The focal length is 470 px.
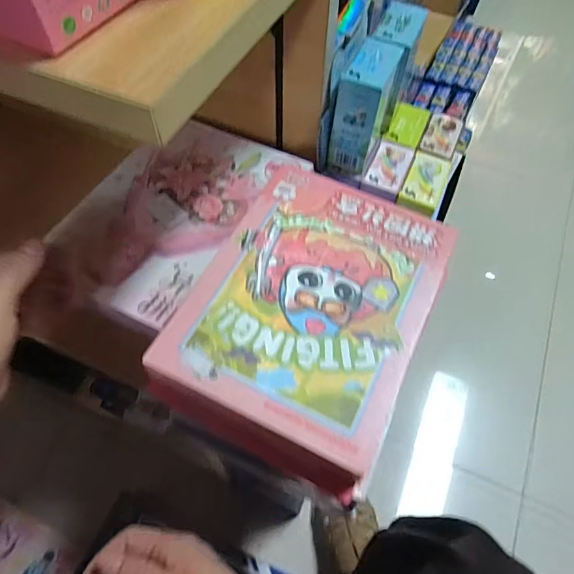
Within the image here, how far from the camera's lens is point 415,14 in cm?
53.6

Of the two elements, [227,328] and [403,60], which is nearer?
[227,328]

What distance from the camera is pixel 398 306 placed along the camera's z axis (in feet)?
1.099

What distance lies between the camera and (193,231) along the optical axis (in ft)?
1.501

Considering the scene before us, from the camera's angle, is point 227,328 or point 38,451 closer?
point 227,328

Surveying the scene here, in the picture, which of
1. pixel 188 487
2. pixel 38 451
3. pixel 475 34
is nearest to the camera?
pixel 188 487

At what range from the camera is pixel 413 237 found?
368 mm

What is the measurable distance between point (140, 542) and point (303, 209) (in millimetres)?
266

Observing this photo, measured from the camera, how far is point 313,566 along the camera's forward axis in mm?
748

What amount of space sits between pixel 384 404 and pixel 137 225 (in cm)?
29.7

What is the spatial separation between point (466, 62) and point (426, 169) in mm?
1017

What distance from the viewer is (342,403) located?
298 mm

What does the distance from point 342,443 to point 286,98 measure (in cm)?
37.1

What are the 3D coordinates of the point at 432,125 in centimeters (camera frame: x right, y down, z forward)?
(18.6, -20.7, 60.2)

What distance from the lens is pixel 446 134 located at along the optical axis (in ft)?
1.947

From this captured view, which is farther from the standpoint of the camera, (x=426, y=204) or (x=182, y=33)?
(x=426, y=204)

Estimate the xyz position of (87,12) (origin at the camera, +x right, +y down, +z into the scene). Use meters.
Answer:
(-0.108, -0.149, 0.255)

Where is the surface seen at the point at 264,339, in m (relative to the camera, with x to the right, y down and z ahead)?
(-0.015, 0.036, 0.318)

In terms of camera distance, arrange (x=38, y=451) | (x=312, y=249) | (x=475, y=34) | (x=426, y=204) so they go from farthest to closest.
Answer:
(x=475, y=34)
(x=38, y=451)
(x=426, y=204)
(x=312, y=249)

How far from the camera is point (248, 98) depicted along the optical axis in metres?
0.510

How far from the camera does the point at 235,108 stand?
0.519 m

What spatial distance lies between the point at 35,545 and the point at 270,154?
714mm

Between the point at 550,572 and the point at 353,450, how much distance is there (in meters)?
0.706
